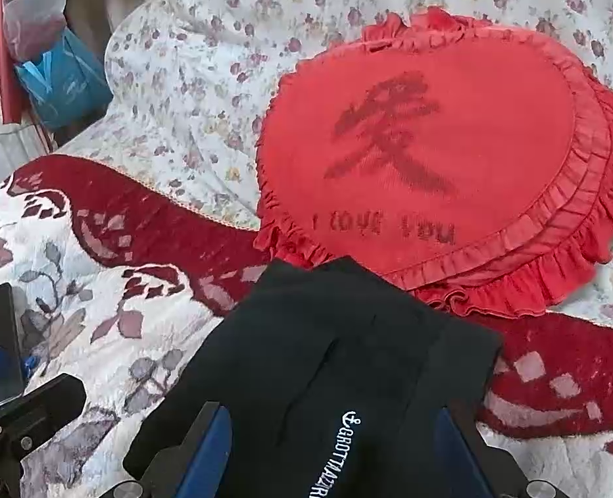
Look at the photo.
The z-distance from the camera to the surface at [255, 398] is 220 mm.
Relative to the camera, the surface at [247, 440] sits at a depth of 198 mm.
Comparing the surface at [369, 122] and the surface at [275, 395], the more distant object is the surface at [369, 122].
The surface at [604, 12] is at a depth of 322 mm.
